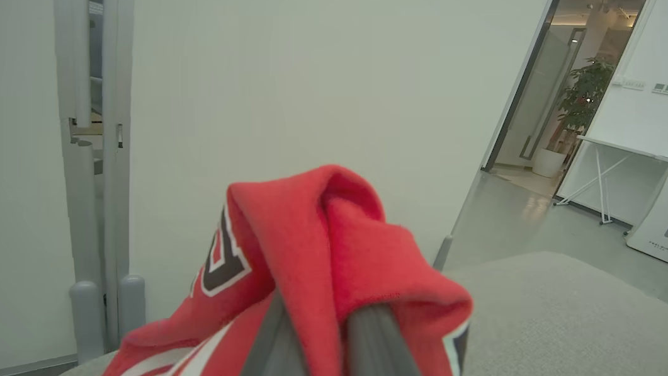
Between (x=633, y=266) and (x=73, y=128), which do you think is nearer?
(x=73, y=128)

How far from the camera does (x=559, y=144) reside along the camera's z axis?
3878mm

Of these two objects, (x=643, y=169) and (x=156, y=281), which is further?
(x=643, y=169)

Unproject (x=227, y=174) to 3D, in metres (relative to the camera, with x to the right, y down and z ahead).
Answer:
(-0.181, -0.022, 0.520)

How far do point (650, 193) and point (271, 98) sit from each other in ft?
10.351

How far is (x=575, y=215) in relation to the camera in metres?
2.757

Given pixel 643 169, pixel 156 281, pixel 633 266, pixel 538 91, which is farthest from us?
pixel 538 91

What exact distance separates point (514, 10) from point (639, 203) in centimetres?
264.3

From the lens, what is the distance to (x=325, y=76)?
550mm

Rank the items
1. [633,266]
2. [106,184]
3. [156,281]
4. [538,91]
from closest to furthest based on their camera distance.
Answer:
1. [106,184]
2. [156,281]
3. [633,266]
4. [538,91]

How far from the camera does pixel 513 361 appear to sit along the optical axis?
1.016 ft

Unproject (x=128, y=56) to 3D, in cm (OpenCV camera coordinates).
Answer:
(-26.6, -17.2, 38.9)

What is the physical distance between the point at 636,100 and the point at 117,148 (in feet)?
11.107

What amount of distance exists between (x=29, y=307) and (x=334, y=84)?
1.993ft

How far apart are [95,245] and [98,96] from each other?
224 mm

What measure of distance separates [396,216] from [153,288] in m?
0.577

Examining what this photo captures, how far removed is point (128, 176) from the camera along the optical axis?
17.26 inches

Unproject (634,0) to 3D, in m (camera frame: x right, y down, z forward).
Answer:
(3.128, -1.953, 3.228)

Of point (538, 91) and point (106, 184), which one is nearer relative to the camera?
point (106, 184)

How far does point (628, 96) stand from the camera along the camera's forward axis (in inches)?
97.59

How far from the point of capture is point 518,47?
810 millimetres

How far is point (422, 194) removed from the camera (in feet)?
2.753

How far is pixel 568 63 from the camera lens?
12.335ft
